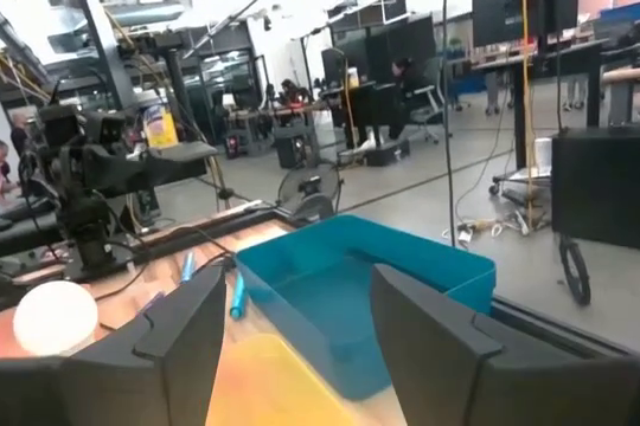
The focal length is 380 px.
> need to line the fingers up with the light bulb at (56, 318), which way, left or right?
Left
> Would the gripper still be short of the light bulb at (56, 318) after advancing 60 mm in the direction it points? (yes/no)
Yes
> Vertical misalignment, gripper frame, to the light bulb at (56, 318): how much and which way? Give it in mm.
Down: 115 mm
